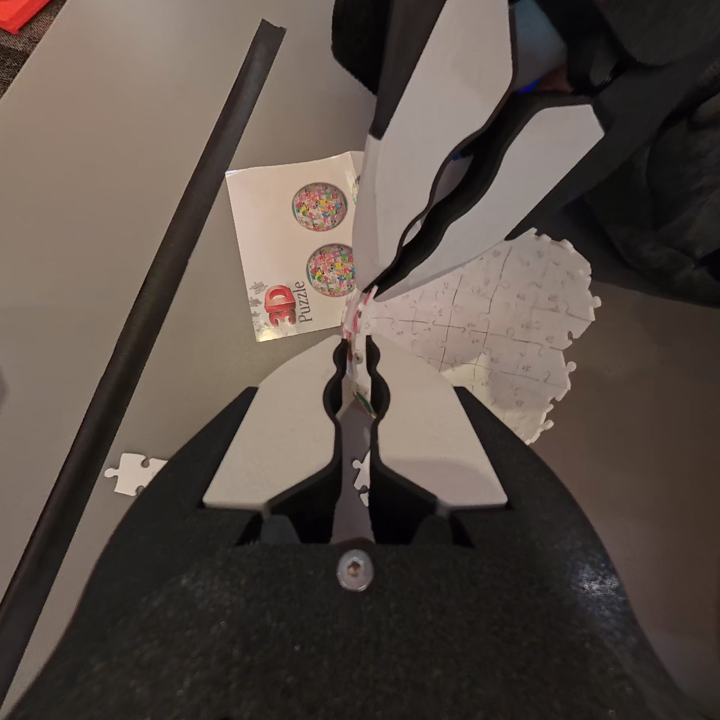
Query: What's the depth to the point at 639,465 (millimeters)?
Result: About 239 mm.
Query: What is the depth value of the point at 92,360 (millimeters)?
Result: About 207 mm.
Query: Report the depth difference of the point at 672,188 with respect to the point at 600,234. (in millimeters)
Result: About -79 mm.
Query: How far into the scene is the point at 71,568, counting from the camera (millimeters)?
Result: About 182 mm.
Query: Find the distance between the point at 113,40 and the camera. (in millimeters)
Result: About 260 mm.
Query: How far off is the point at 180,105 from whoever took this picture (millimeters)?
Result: About 255 mm.
